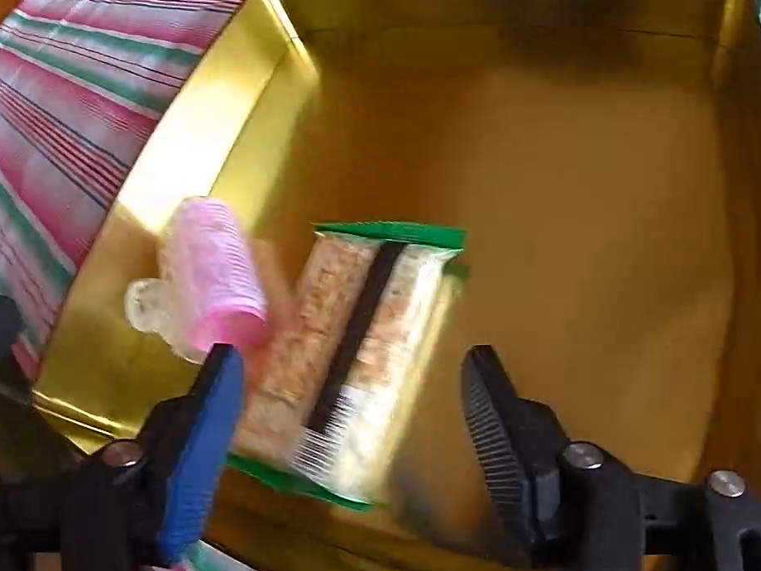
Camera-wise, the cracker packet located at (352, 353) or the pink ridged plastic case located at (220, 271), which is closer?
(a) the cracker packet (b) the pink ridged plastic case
a
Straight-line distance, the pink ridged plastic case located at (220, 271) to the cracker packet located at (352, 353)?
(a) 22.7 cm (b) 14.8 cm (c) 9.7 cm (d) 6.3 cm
d
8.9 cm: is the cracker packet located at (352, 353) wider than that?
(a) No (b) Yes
a
